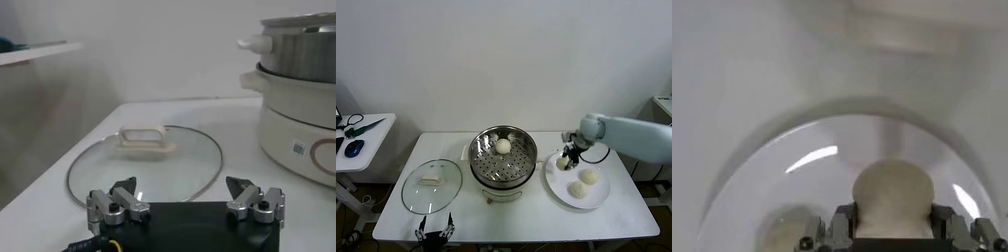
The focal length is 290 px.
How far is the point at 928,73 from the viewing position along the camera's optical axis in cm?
35.9

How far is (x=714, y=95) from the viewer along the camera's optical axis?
1.167 feet

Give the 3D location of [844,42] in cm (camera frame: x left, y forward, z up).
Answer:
(-0.7, 36.1, 10.0)

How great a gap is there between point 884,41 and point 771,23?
0.133 m

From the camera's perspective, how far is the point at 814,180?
13.53 inches

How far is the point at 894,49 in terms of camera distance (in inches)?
14.15

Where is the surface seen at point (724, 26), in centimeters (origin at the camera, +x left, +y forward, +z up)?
(13.0, 36.1, 11.3)

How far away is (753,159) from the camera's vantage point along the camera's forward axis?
1.088 feet

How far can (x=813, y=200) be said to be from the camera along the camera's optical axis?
0.344 meters

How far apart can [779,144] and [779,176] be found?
3.7cm

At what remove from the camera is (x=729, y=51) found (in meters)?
0.359

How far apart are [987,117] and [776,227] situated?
29.1 centimetres

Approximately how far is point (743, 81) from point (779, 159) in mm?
99

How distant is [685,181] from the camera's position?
349 mm

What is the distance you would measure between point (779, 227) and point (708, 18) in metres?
0.250

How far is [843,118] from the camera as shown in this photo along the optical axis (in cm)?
33.1

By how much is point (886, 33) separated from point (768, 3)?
143mm

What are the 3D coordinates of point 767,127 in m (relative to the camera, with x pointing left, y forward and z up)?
(0.082, 0.354, -0.003)
